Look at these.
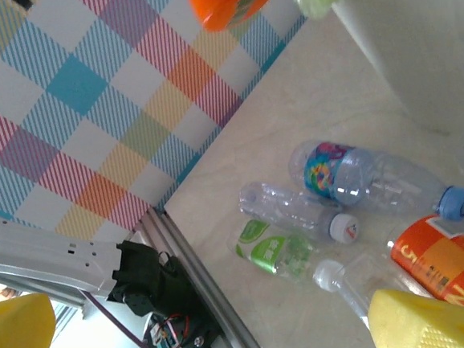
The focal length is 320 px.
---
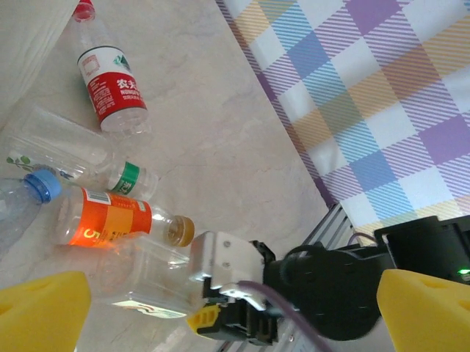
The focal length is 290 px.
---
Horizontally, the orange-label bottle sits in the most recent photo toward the left.
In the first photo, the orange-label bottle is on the right.
